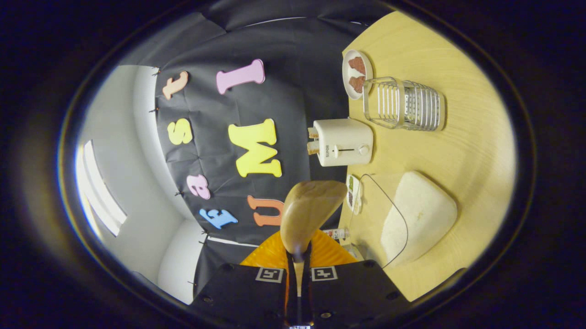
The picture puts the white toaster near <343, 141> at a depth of 38.0 centimeters.
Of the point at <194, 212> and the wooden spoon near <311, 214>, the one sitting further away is the point at <194, 212>.
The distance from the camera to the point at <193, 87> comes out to 62.7 centimeters.
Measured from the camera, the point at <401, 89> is 14.1 centimeters away.
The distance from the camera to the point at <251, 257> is 8.3 centimeters.
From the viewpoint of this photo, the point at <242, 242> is 107.6 centimeters away.
